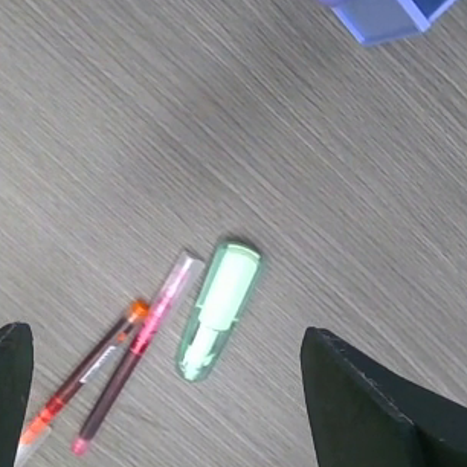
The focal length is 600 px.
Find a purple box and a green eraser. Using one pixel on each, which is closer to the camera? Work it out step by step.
Purple box: pixel (394, 3), depth ≈ 24.1 cm
Green eraser: pixel (235, 266), depth ≈ 32.7 cm
Comparison: 24.1 < 32.7
Closer to the camera: purple box
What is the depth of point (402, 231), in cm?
33.5
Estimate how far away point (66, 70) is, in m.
0.318
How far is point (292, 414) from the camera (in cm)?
36.2
